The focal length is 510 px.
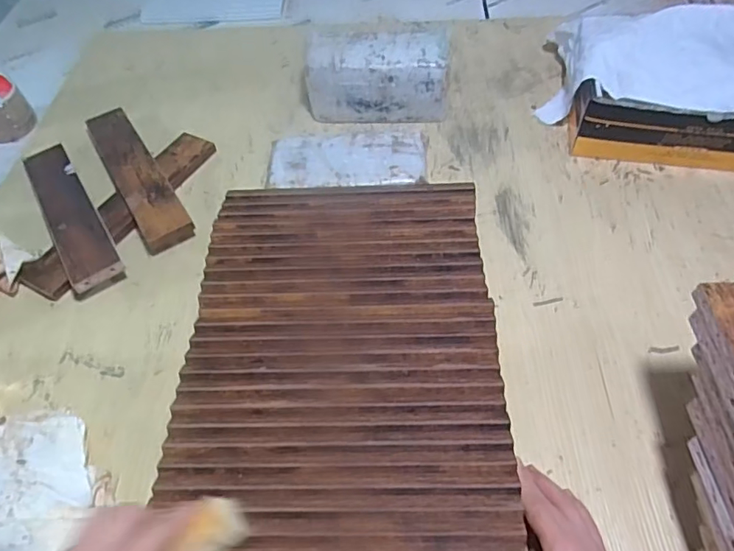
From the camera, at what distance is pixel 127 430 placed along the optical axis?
53.3 centimetres

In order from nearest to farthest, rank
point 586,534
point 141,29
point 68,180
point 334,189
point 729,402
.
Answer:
1. point 729,402
2. point 586,534
3. point 334,189
4. point 68,180
5. point 141,29

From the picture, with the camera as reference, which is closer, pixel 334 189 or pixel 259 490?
pixel 259 490

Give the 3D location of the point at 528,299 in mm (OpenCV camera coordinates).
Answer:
(191, 28, 604)

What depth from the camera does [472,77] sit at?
34.43 inches

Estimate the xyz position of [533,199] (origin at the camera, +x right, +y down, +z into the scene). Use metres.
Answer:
(0.227, -0.104, 0.699)

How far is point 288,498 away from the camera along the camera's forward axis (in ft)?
1.411

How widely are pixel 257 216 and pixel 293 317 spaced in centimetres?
15.4

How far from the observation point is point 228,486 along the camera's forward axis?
43.7cm

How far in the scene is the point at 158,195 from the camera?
2.263 feet

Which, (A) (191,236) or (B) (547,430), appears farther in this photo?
(A) (191,236)

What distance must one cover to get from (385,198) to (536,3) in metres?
0.704

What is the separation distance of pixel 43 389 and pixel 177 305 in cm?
16.5

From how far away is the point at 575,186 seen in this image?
710mm

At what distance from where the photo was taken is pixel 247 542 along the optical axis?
0.411 metres

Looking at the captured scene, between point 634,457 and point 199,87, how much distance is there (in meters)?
0.846

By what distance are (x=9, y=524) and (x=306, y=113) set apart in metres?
0.649

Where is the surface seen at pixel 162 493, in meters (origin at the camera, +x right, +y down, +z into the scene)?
(-0.176, 0.187, 0.439)

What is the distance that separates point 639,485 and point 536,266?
0.866ft

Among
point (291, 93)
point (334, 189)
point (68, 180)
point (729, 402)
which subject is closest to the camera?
point (729, 402)

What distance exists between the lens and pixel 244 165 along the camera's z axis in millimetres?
769

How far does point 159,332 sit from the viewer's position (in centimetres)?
60.1

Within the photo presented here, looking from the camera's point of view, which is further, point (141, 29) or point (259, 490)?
point (141, 29)
